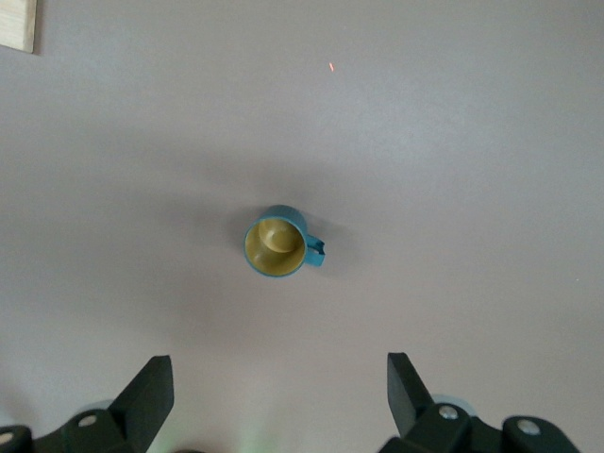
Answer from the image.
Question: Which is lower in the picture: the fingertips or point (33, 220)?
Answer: the fingertips

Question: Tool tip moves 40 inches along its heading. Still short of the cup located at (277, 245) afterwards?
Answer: no

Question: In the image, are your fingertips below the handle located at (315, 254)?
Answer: yes

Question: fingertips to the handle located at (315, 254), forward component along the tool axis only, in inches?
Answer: 12.9 inches

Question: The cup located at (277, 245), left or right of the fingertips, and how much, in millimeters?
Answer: 25 millimeters to the left

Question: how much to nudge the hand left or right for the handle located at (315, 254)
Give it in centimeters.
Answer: 2.9 centimeters to the right

